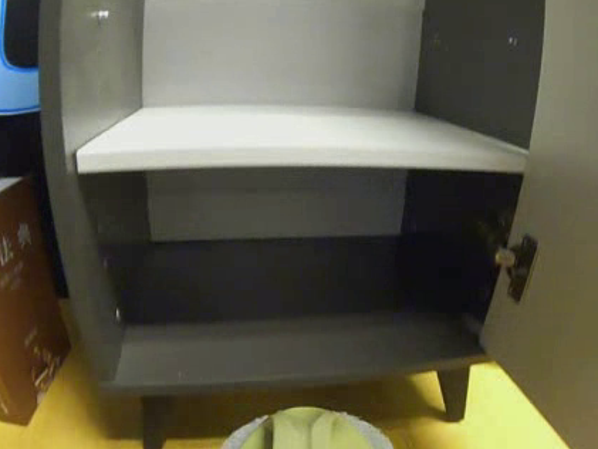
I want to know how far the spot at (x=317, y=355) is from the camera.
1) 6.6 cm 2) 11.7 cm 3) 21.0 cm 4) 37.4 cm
4)
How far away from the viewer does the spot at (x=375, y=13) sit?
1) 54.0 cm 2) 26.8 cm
1)
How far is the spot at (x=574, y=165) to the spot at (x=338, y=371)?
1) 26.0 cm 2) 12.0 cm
1)
